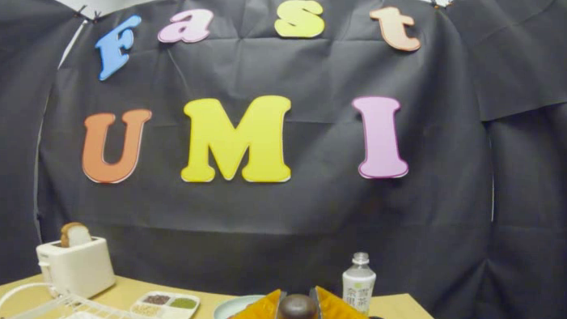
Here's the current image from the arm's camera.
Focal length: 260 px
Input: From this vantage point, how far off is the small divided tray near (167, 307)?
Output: 486mm
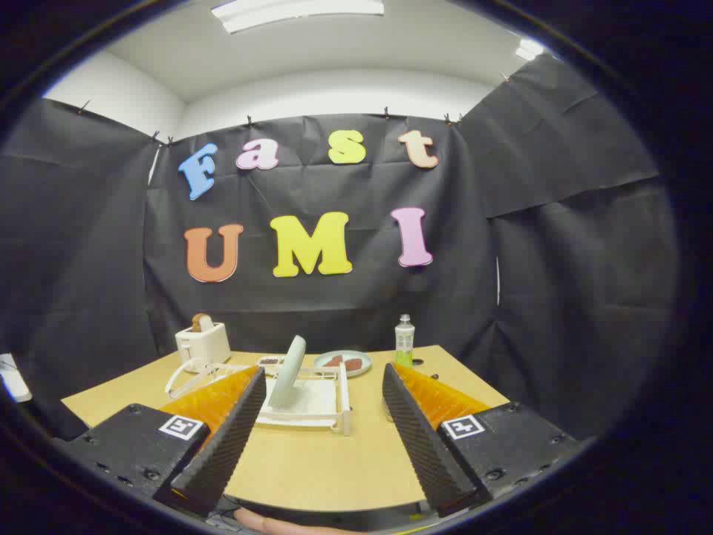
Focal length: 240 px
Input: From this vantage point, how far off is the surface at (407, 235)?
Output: 1046mm
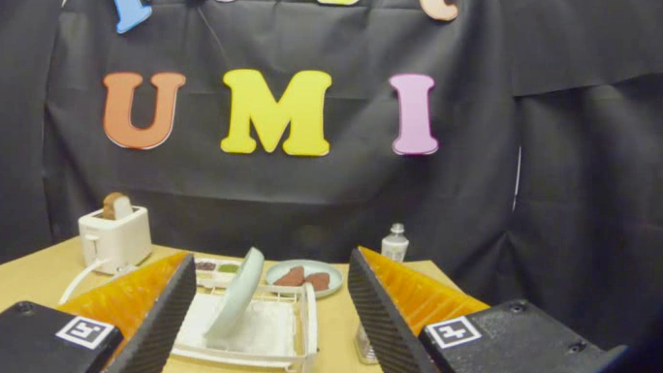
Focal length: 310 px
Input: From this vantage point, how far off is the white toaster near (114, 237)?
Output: 584mm
